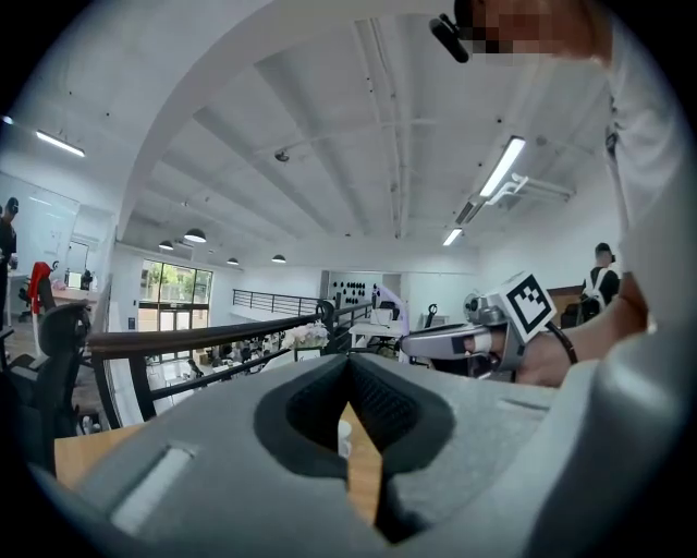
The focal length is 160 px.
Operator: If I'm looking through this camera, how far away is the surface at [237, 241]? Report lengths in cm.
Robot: Somewhere near 670.8 centimeters.
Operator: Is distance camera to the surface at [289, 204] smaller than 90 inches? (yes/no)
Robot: no
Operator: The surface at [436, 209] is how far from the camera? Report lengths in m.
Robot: It's 3.864 meters away.
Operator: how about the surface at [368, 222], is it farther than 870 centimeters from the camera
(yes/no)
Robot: no
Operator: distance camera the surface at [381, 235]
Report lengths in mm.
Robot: I'd say 6186 millimeters.
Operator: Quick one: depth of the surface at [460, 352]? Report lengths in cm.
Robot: Its depth is about 15.0 centimeters.
